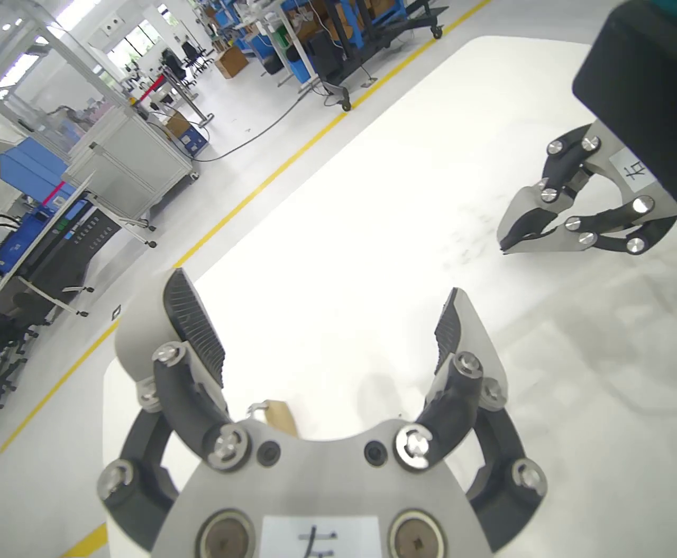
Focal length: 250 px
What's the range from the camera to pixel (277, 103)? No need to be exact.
2.8 m.
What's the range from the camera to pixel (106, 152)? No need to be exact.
2.4 m.
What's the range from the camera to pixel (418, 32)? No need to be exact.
2.1 m.
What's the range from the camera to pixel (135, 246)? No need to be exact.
2.7 m.
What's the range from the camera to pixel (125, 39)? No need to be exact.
4.6 m.
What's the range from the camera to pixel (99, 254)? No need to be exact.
3.1 m.
